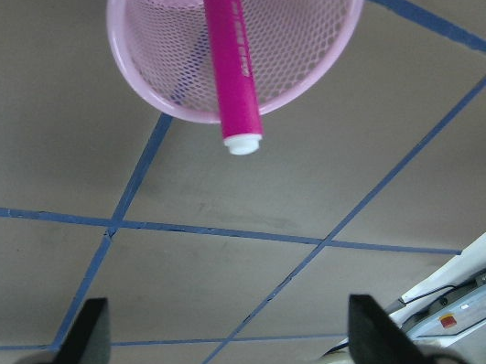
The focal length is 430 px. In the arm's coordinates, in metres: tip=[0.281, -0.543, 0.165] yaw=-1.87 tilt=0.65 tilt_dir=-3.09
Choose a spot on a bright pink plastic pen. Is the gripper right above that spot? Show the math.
Bright pink plastic pen: at (226, 27)
Spot straight below the gripper: (148, 86)
Offset right in the image ~ 0.019 m
Offset up in the image ~ 0.081 m
Image right, in the arm's axes = (cos(yaw), sin(yaw)) = (cos(-1.87), sin(-1.87)) = (-0.295, -0.956)
Image up, in the arm's axes = (-sin(yaw), cos(yaw)) = (0.956, -0.295)
Move = offset right * image right + offset up * image up = 0.019 * (-0.295, -0.956) + 0.081 * (0.956, -0.295) = (0.072, -0.042) m
New position = tip + move = (0.281, -0.543) + (0.072, -0.042) = (0.353, -0.585) m
Length of the move = sqrt(0.072**2 + (-0.042)**2) = 0.083 m
Lined up (within 0.02 m)? 0.083 >= 0.02, so no
